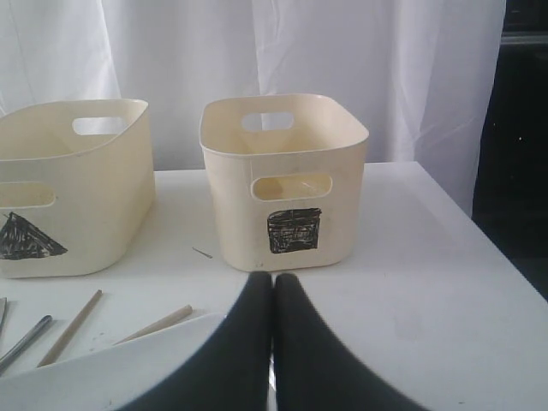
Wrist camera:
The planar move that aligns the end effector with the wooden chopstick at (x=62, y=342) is 18.4 centimeters to the left and 19.0 centimeters down.
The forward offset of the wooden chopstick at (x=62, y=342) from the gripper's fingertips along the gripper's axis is 20.8 centimeters.
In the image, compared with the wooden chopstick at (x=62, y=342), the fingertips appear higher.
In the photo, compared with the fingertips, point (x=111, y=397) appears lower.
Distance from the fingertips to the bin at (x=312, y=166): 27.0 centimeters.
